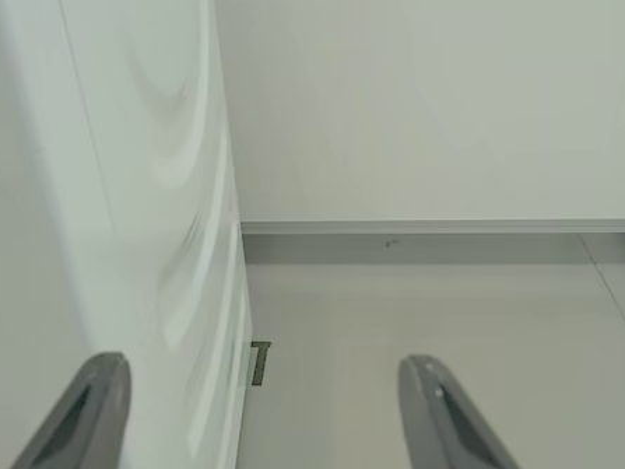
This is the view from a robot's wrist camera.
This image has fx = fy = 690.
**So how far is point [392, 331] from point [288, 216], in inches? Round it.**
Going straight from point [392, 331] to point [288, 216] covers 8 in.

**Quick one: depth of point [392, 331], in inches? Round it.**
In this image, the depth of point [392, 331] is roughly 33 in.

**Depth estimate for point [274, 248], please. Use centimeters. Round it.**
Measured from the camera, point [274, 248] is 101 cm away.

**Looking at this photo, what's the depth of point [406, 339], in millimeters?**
Measured from the camera, point [406, 339] is 820 mm away.

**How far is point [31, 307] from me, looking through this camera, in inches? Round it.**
In camera coordinates, point [31, 307] has a depth of 10 in.

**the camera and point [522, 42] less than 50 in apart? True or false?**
True.

